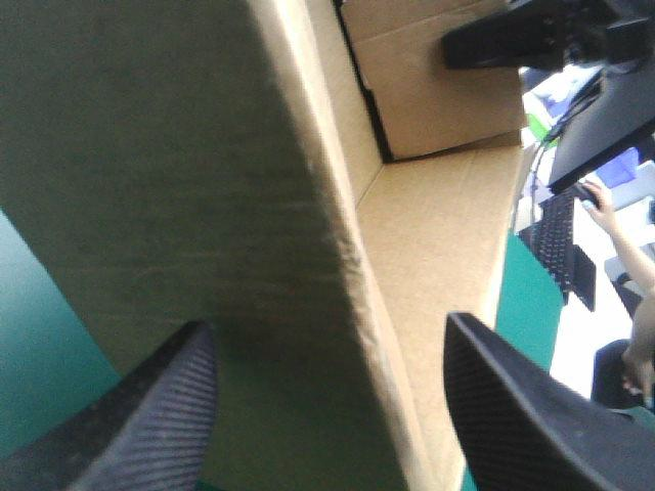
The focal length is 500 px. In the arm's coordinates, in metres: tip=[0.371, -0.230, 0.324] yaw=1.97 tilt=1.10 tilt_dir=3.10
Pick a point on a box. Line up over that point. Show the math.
Box: pixel (435, 107)
Going straight down, the gripper lands at: (330, 353)
Offset right in the image ≈ 0.131 m
Offset up in the image ≈ 0.198 m
Image right, in the arm's axes = (cos(yaw), sin(yaw)) = (cos(1.97), sin(1.97)) = (-0.389, 0.921)
Image up, in the arm's axes = (-sin(yaw), cos(yaw)) = (-0.921, -0.389)
Move = offset right × image right + offset up × image up = 0.131 × (-0.389, 0.921) + 0.198 × (-0.921, -0.389) = (-0.233, 0.044) m
Goal = tip + move = (0.371, -0.230) + (-0.233, 0.044) = (0.138, -0.186) m
Distance to move = √((-0.233)² + 0.044²) = 0.237 m
Lined up to begin with (within 0.02 m)? 0.237 ≥ 0.02, so no
